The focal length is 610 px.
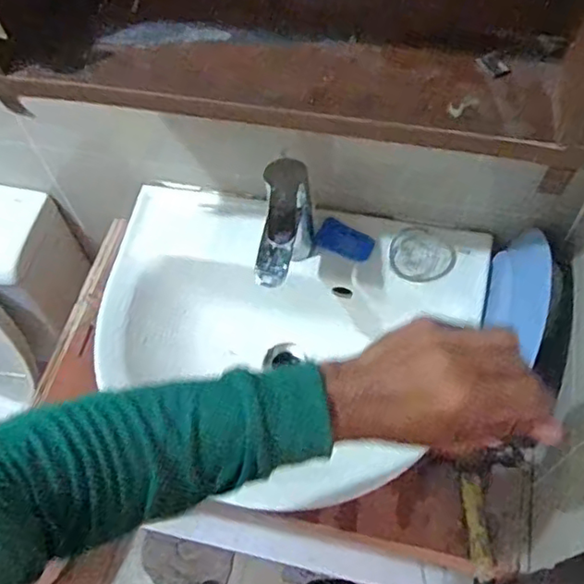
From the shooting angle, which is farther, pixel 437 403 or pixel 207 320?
pixel 207 320

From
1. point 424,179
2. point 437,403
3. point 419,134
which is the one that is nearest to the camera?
point 437,403

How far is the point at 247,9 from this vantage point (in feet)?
1.860

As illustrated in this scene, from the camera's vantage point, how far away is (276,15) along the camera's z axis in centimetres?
56.4

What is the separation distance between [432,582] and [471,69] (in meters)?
0.896

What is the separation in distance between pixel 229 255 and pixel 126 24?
35.7 cm

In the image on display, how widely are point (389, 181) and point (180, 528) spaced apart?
834 mm

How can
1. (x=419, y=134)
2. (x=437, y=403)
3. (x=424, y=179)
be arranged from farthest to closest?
(x=424, y=179) → (x=419, y=134) → (x=437, y=403)

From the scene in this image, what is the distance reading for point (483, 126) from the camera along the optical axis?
1.563 feet

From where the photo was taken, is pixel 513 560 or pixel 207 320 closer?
pixel 513 560

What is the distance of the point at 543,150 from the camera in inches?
18.16

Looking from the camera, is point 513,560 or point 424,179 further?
point 424,179

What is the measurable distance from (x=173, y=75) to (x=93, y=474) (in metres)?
0.329

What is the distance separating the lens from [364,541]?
46.18 inches

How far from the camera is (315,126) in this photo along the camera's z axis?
496mm

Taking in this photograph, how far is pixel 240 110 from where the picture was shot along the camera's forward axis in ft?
1.640

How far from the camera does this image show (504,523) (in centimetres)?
70.1

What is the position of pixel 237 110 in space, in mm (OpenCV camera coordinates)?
(-45, -148, 500)

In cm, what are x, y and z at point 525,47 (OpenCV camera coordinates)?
(19.7, -20.6, 51.6)

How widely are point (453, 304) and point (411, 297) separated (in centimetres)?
5.1

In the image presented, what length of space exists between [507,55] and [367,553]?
3.069ft

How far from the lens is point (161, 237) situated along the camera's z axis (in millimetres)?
829

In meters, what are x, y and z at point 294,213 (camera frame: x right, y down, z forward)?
(0.002, -0.084, 0.655)
